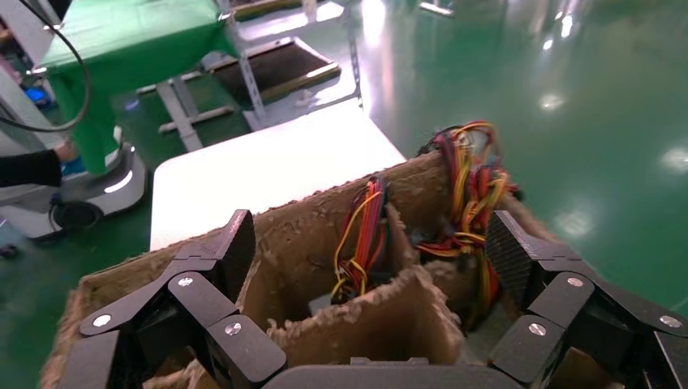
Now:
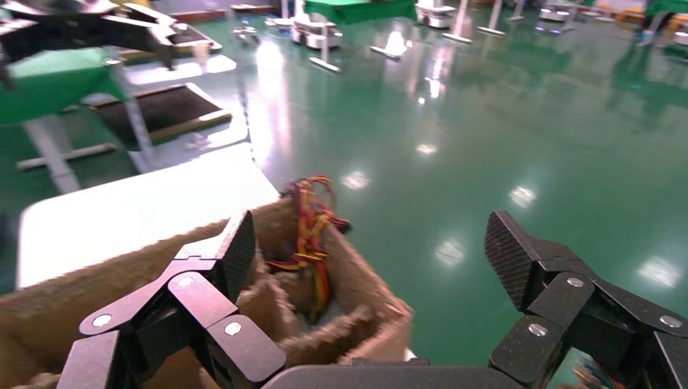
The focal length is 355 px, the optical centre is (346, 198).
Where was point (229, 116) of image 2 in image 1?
[337, 70]
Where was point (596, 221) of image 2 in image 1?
out of view
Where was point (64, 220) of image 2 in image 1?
[186, 178]
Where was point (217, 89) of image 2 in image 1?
[325, 43]
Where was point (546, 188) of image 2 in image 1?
out of view
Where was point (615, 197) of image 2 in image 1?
out of view
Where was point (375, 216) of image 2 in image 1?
hidden
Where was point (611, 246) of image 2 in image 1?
out of view
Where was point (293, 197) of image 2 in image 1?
[441, 152]
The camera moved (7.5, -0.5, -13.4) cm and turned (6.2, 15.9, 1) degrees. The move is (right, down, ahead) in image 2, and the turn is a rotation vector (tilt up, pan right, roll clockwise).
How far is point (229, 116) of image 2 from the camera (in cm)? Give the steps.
Same point in image 1: (337, 70)
Lens distortion: small
Without the rotation = (337, 70) rotated by (-6.2, -15.9, -1) degrees = (235, 108)
Parallax in y = 108 - 116 = -8 px, too small to triangulate
Estimated depth ≈ 186.9 cm
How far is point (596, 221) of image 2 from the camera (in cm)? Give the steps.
Same point in image 1: out of view, so can't triangulate
Estimated depth ≈ 192.4 cm
